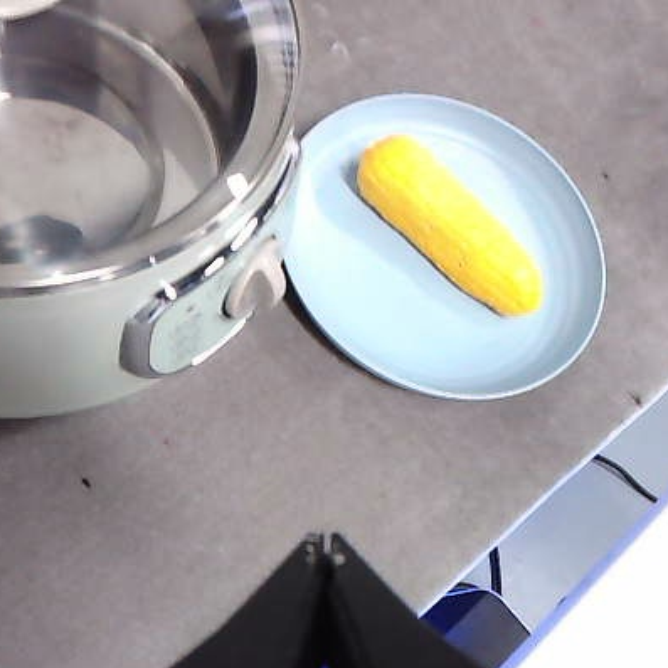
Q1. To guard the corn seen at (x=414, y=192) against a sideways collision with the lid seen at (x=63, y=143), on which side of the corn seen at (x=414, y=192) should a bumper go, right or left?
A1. Left

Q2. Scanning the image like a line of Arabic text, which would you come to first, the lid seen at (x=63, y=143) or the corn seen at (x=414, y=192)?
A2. The corn

